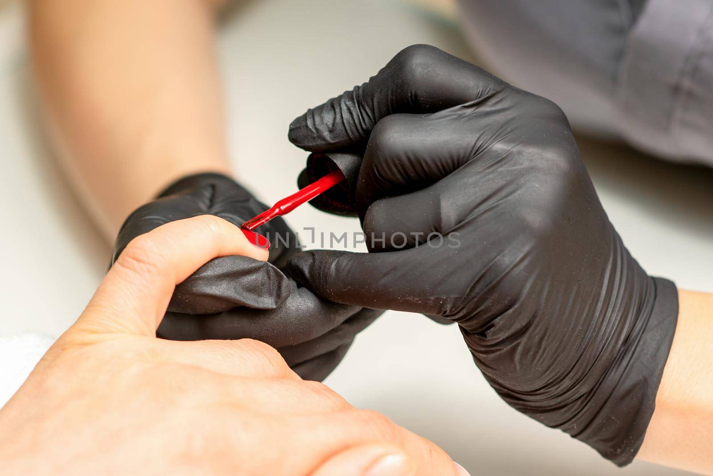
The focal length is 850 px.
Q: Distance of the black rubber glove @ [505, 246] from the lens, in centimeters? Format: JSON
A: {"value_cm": 26.4}
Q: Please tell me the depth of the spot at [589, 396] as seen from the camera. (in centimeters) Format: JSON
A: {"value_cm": 29.5}
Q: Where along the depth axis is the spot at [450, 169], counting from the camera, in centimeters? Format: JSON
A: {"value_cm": 28.2}
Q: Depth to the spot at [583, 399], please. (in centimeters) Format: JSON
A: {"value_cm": 29.6}
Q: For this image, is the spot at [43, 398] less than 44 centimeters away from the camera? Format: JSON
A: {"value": true}
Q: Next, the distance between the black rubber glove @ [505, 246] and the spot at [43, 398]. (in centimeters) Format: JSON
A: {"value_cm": 14.0}
